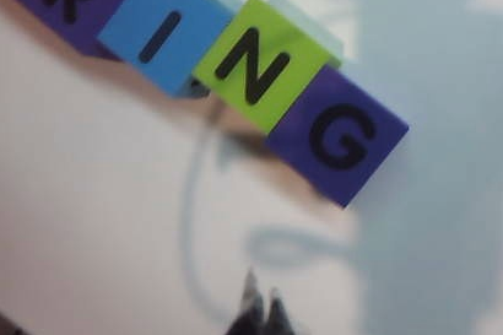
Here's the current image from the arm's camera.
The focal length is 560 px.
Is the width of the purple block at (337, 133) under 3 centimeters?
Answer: No.
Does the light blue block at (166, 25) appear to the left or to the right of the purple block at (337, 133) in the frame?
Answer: left
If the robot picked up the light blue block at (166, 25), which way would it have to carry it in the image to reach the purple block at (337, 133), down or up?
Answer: down
